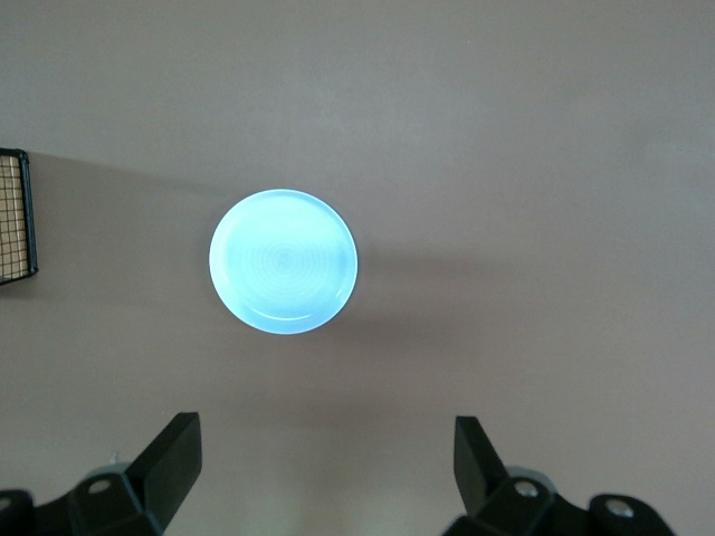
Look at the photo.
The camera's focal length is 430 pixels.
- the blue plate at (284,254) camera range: 56 centimetres
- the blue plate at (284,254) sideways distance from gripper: 8 centimetres left
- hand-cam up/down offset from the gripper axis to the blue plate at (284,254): 3 centimetres up
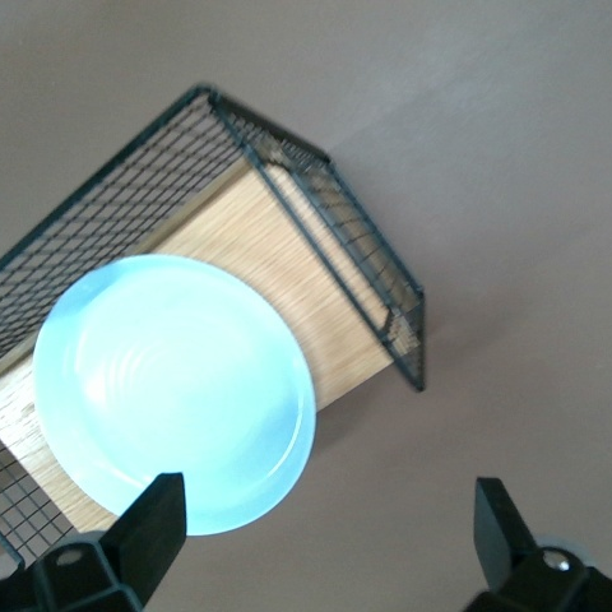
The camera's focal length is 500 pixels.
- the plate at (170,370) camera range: 32 centimetres
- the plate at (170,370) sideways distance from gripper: 12 centimetres left
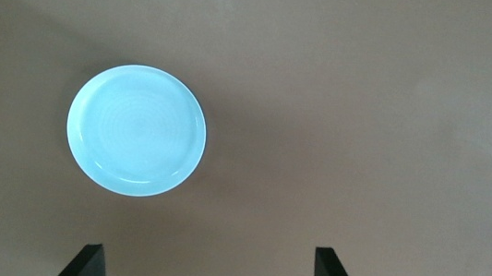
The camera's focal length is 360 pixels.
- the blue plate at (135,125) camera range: 50 centimetres
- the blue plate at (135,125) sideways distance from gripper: 13 centimetres left
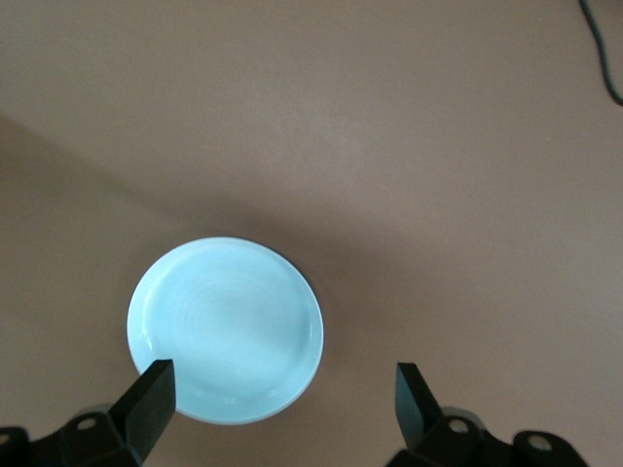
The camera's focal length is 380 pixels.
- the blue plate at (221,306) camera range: 36 centimetres
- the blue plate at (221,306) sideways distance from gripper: 8 centimetres left
